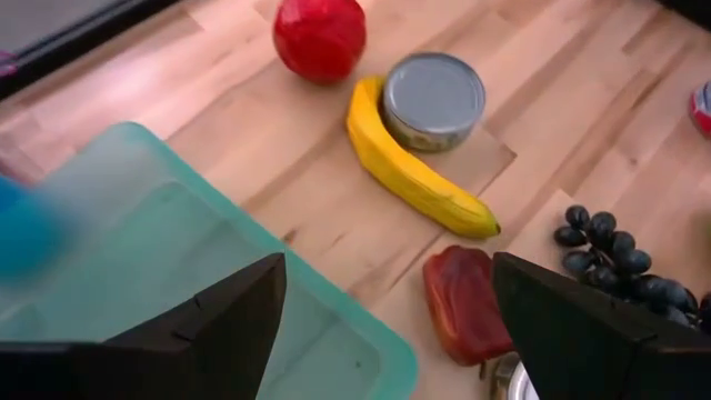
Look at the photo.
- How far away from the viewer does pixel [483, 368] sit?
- 25.4 centimeters
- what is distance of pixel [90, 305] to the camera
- 26.0 centimeters
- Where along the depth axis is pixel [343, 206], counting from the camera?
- 29.7 centimeters
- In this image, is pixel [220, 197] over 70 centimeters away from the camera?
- no
